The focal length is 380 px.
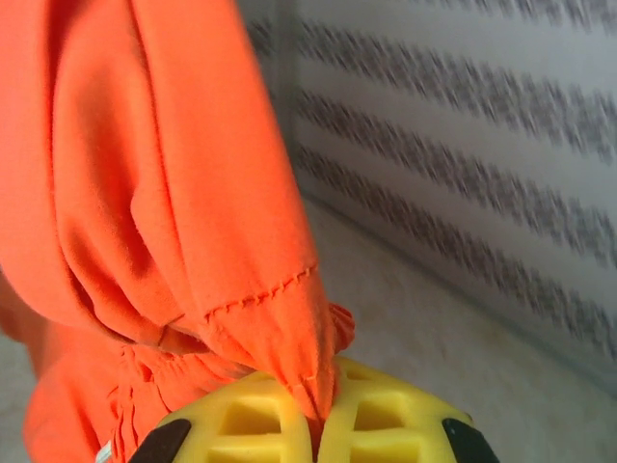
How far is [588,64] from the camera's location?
44.2 centimetres

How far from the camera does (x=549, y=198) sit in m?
0.54

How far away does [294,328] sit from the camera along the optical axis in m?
0.07

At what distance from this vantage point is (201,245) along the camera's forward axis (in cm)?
7.3

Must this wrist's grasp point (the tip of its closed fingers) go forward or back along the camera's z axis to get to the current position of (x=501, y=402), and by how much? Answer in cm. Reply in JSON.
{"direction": "forward", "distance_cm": 44.1}

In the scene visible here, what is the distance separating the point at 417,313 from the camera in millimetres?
658

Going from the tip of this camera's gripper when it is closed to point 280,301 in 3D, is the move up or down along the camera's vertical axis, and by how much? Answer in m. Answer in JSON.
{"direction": "up", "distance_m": 0.023}

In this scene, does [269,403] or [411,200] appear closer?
[269,403]

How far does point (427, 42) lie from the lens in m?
0.58

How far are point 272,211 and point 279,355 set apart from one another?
0.03 metres

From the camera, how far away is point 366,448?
58mm

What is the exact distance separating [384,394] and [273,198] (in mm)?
43

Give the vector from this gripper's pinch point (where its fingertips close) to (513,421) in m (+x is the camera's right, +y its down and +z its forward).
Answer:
(0.280, 0.219, 0.421)

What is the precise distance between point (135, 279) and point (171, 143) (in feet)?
0.11

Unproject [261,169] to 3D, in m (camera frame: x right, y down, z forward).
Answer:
(-0.009, -0.013, 0.073)

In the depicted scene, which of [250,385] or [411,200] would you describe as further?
[411,200]

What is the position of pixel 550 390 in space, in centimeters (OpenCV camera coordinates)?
(35.6, 22.7, 55.0)

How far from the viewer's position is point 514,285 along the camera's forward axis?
2.071ft

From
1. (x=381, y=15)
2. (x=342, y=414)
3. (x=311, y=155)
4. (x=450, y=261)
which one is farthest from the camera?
(x=311, y=155)

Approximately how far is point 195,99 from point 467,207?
638 millimetres

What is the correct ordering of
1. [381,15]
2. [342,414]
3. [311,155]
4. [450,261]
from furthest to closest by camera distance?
[311,155] > [450,261] > [381,15] > [342,414]

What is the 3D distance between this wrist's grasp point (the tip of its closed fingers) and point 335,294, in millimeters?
599

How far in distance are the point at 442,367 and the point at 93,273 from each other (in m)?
0.58

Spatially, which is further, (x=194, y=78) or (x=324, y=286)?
(x=324, y=286)

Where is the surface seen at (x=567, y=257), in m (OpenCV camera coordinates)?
(0.378, 0.031, 0.549)

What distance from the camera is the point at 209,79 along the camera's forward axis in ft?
0.25

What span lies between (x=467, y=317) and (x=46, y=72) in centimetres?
67.9
